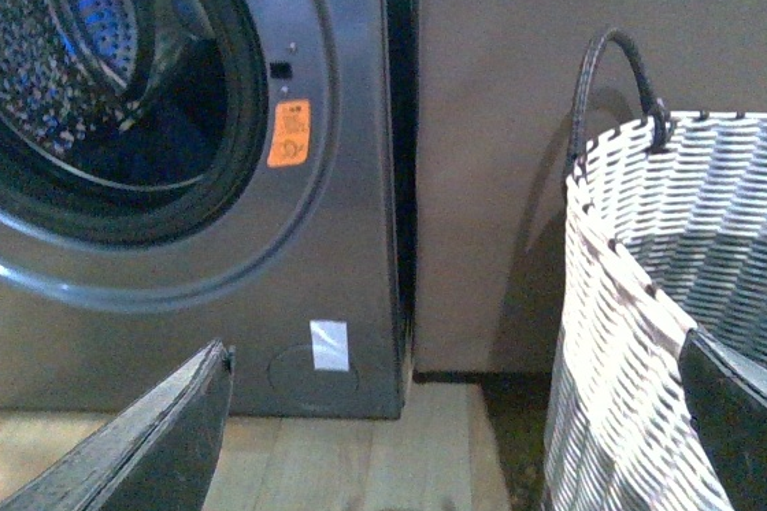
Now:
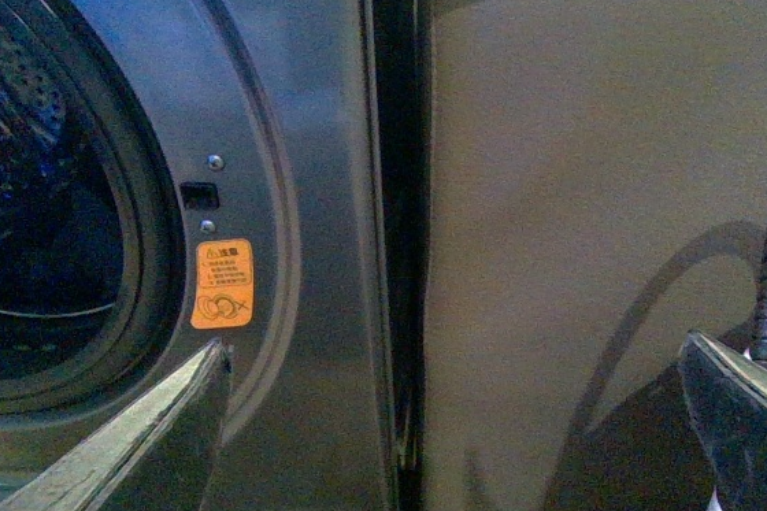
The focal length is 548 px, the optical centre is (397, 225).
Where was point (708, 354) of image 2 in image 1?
on the gripper
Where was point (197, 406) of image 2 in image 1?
on the gripper
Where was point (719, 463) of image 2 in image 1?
on the gripper
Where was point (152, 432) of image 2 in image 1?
on the gripper
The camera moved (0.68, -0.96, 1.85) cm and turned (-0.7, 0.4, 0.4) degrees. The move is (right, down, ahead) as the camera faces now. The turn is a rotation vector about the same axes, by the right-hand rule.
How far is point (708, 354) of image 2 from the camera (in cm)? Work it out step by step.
Same point in image 1: it moves with the camera, so can't triangulate
Estimated depth ~ 9.2 cm
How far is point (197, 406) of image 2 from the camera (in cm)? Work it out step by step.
Same point in image 1: it moves with the camera, so can't triangulate
Estimated depth ~ 8.5 cm
